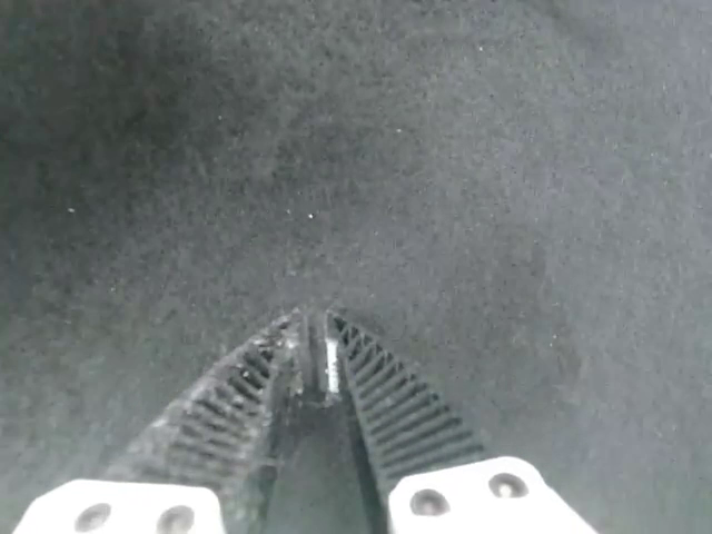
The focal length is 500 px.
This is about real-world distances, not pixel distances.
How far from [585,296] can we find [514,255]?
32 mm

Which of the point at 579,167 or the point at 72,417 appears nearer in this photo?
the point at 72,417

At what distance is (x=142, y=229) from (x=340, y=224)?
52 mm

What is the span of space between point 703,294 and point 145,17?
213 millimetres

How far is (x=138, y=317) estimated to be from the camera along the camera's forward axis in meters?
0.12

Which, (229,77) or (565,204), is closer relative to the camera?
(229,77)

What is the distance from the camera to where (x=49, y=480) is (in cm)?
11.7

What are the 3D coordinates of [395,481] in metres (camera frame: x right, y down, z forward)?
(0.007, 0.035, 0.081)

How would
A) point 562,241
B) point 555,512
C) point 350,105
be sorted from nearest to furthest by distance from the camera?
point 555,512
point 350,105
point 562,241

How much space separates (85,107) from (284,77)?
0.167 ft

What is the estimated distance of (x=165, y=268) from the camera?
12.7 cm

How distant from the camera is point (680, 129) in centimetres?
19.5

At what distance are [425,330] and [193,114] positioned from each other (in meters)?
0.09

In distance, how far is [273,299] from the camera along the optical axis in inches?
5.36

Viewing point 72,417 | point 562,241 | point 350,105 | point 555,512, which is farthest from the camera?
point 562,241

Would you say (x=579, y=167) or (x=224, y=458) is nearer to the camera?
(x=224, y=458)

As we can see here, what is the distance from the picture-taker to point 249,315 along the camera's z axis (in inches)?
5.27

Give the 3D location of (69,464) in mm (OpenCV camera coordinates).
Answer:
(-65, 48, 118)

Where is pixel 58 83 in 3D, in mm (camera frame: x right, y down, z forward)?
(-70, -42, 121)

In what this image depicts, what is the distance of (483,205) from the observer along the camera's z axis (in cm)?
16.1

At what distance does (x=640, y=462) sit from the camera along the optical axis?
17.9 centimetres

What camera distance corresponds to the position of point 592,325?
0.17 metres

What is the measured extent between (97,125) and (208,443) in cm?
8.3
